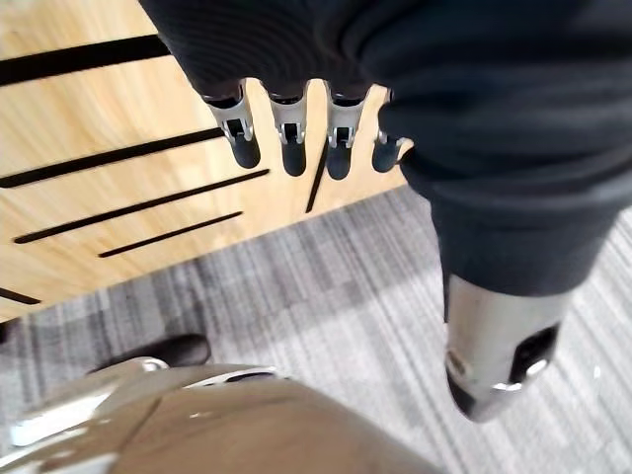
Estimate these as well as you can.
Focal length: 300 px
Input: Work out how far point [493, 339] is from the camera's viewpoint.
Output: The camera is 85 mm from point [493, 339].
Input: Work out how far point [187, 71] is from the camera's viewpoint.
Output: The camera is 91 mm from point [187, 71].
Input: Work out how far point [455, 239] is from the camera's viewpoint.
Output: The camera is 74 mm from point [455, 239].
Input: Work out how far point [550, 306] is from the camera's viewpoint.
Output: The camera is 75 mm from point [550, 306].
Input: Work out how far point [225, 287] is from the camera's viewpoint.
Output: The camera is 668 mm from point [225, 287].
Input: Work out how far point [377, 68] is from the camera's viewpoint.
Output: The camera is 59 mm from point [377, 68].
